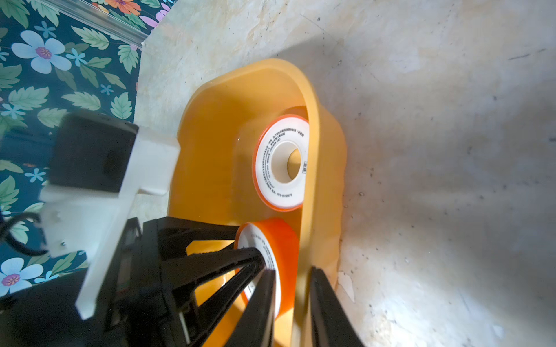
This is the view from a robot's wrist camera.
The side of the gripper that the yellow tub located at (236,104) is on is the left.
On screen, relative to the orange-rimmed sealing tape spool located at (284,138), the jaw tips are lower.
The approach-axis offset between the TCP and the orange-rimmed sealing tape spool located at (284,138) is 81 millimeters.
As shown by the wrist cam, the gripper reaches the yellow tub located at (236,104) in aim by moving up.
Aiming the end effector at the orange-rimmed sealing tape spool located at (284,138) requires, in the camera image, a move up.
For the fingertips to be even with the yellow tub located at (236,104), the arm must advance 112 millimeters.
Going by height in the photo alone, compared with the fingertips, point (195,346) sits lower.
